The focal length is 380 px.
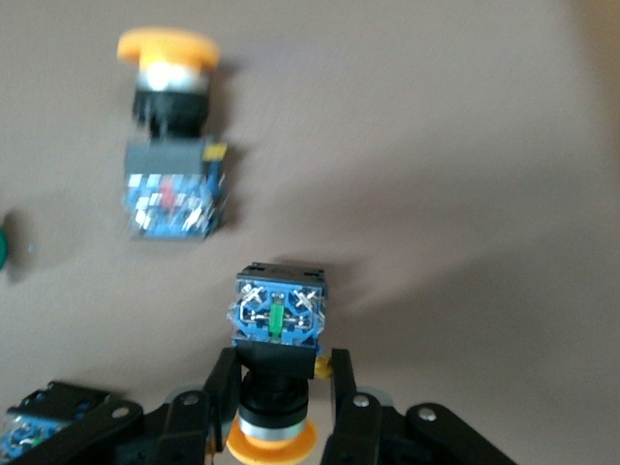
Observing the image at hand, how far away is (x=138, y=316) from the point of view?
0.190m

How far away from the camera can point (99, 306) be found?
0.190m

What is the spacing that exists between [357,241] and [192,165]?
8.3 cm

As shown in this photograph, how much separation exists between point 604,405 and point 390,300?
12.1 cm

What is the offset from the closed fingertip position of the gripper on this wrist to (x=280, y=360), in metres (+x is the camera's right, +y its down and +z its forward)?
(-0.002, -0.011, -0.019)

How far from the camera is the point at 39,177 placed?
18.2 centimetres

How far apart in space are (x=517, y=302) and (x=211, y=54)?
7.11 inches

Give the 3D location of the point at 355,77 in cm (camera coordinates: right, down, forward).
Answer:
(2.0, -7.2, 17.1)

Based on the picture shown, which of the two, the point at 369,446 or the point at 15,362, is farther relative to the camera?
the point at 15,362

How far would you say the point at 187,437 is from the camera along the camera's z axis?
0.094 metres

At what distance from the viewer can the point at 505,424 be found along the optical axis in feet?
0.626

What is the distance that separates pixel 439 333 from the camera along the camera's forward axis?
18.6cm

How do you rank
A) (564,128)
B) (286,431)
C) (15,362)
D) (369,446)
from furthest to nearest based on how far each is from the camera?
(15,362)
(564,128)
(286,431)
(369,446)

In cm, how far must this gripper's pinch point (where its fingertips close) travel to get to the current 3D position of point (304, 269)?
4.5

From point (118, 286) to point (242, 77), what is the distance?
0.393 feet

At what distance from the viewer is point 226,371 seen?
13.8 centimetres

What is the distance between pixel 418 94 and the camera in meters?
0.171

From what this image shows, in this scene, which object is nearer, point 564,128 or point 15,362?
point 564,128

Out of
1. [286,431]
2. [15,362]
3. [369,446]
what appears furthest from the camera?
[15,362]

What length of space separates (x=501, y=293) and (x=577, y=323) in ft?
0.135

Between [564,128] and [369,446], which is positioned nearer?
[369,446]

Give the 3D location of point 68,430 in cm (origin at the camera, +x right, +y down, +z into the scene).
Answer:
(-6.7, 5.4, 10.2)

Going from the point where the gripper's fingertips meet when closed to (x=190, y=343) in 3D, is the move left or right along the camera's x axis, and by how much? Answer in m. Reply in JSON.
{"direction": "left", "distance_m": 0.052}

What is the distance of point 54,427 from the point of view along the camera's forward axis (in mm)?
168

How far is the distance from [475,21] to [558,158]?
7.3 centimetres

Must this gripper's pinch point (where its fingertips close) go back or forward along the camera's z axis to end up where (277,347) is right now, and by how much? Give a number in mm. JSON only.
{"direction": "back", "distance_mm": 19}

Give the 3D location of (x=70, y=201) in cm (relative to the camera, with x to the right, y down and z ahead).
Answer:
(-12.0, -1.6, 18.3)
